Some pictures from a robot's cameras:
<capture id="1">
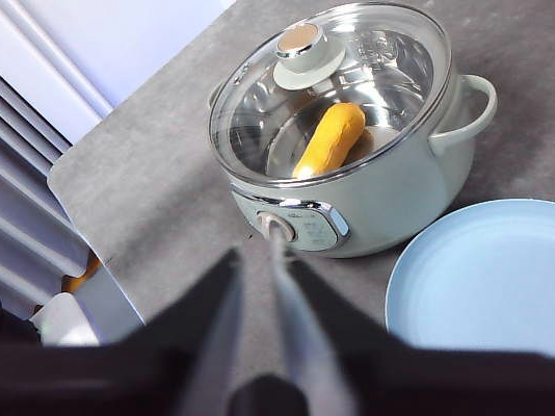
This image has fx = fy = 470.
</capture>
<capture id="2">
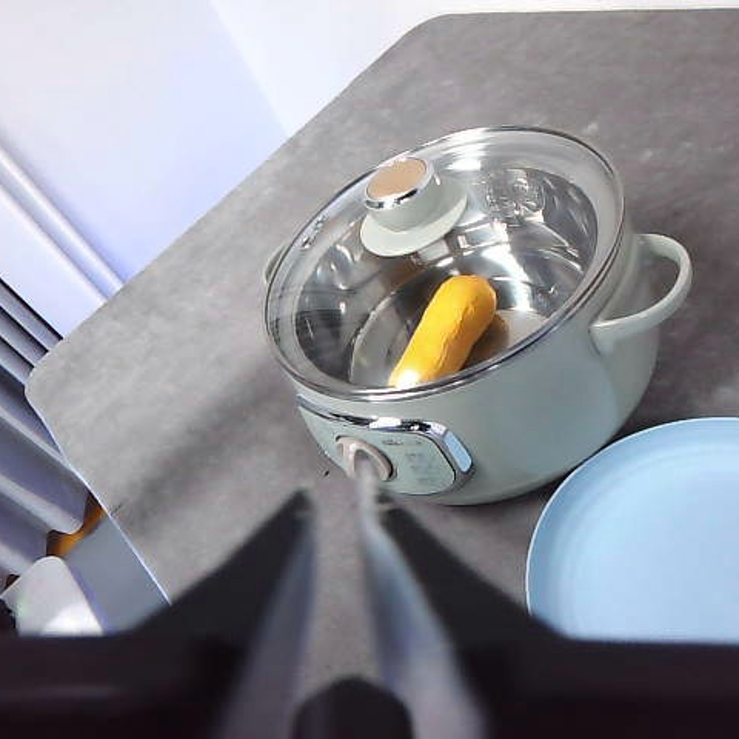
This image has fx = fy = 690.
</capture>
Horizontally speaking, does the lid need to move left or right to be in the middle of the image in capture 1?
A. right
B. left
B.
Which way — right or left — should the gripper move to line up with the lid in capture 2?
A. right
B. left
A.
